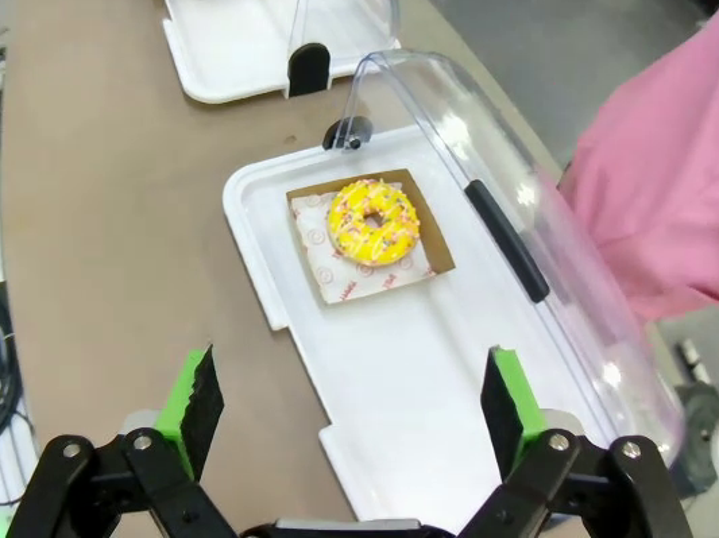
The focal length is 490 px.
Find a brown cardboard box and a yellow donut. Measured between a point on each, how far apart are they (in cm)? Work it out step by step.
Brown cardboard box: pixel (440, 260), depth: about 49.2 cm
Yellow donut: pixel (374, 247), depth: about 48.1 cm
Offset in the image plane: about 7.1 cm
Depth offset = 49.2 - 48.1 = 1.1 cm
Straight-line distance = sqrt(offset in the image plane^2 + depth offset^2) = sqrt(7.1^2 + 1.1^2) = 7.2 cm
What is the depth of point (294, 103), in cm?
60.7
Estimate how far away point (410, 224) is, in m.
0.498
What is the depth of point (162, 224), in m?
0.494
